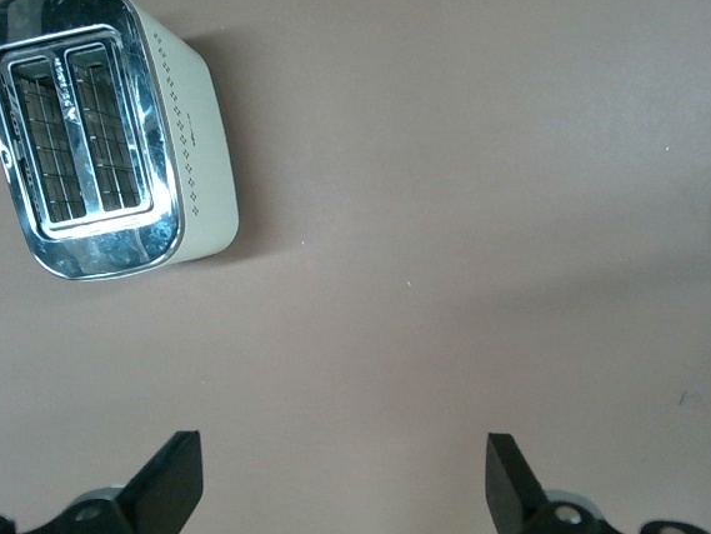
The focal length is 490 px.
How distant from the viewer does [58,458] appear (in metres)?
0.665

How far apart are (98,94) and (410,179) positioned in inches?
13.16

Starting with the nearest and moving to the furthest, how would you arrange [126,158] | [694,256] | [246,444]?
[126,158] < [694,256] < [246,444]

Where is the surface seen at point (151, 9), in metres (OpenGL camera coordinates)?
(-0.242, 0.306, -0.589)

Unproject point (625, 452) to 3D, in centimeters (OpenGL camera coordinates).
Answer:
(34.6, -23.7, -59.8)

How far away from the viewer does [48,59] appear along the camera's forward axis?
43.8 centimetres

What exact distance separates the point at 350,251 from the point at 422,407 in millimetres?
219

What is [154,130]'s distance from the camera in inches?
17.23

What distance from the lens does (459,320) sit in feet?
1.960

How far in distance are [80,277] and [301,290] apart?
0.245m

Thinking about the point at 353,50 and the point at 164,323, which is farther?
the point at 164,323

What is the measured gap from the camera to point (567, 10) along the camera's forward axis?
548mm

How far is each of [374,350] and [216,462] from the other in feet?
0.863

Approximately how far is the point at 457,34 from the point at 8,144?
1.557 ft

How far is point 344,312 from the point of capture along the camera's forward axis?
23.97 inches

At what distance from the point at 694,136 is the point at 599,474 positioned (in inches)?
16.98

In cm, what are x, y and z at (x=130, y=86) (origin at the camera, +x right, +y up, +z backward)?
(-19.8, 15.8, -43.5)

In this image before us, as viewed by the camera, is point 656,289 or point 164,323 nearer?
point 656,289

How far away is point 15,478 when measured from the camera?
2.211 feet

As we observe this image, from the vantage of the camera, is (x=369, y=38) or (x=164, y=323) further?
(x=164, y=323)

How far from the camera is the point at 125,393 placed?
0.647 meters

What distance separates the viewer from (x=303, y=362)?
0.621 m

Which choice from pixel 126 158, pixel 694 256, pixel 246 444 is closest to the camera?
pixel 126 158
